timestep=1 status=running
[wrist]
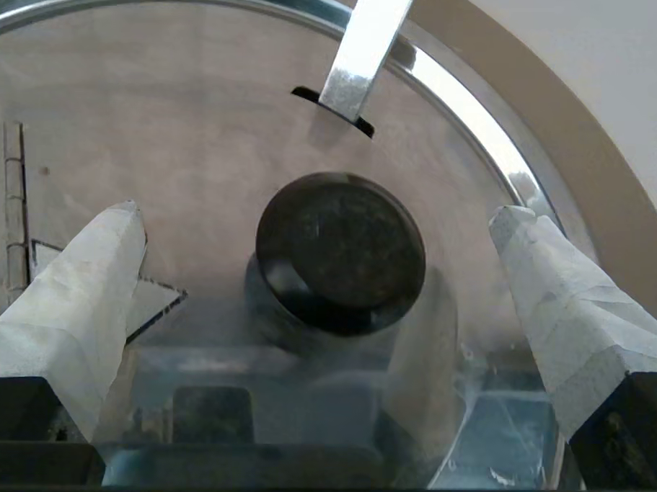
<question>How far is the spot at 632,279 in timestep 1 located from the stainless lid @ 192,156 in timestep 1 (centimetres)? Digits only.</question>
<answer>15.8</answer>
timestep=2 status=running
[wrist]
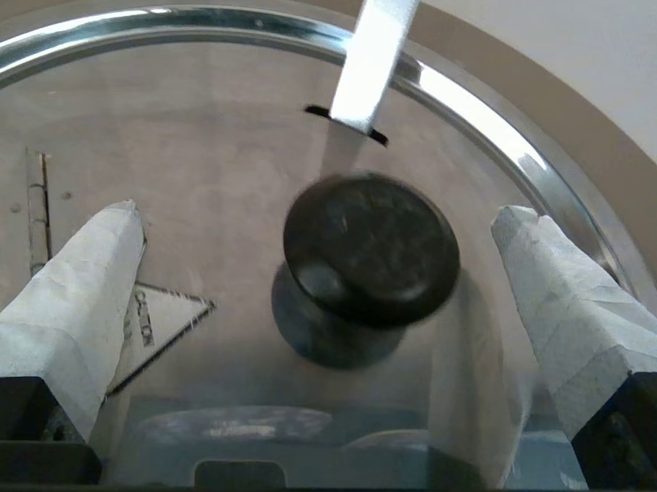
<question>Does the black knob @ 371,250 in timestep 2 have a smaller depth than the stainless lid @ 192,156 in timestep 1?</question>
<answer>yes</answer>
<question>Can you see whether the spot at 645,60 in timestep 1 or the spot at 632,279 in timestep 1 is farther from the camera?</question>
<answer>spot at 645,60 in timestep 1</answer>
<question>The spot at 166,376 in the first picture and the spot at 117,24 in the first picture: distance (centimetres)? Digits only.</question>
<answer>13.6</answer>
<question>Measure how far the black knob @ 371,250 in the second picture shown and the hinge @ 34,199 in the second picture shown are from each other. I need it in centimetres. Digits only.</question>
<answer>10.0</answer>
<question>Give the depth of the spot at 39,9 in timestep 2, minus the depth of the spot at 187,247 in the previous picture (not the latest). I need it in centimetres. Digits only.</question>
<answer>2.7</answer>
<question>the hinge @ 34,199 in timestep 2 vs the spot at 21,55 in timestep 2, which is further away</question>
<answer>spot at 21,55 in timestep 2</answer>
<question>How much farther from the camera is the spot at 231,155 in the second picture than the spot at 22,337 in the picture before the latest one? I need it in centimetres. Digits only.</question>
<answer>9.7</answer>
